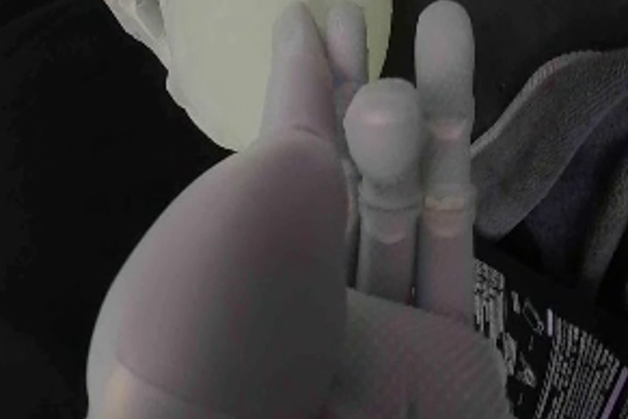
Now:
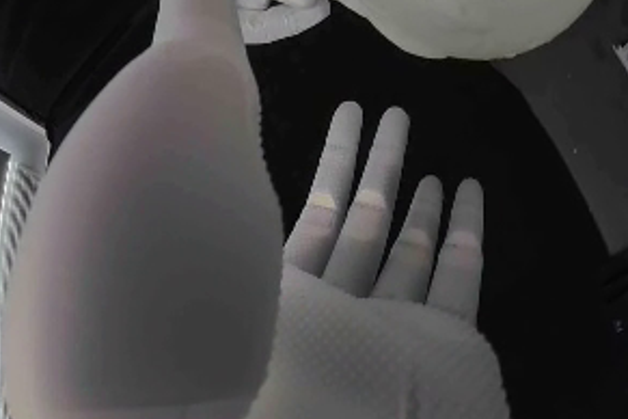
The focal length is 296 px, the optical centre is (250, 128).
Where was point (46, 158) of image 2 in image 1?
out of view
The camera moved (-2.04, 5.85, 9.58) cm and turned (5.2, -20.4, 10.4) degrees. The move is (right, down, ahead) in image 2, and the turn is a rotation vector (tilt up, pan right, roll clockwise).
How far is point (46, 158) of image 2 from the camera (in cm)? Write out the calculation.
Same point in image 1: out of view, so can't triangulate
Estimated depth ≈ 155.8 cm
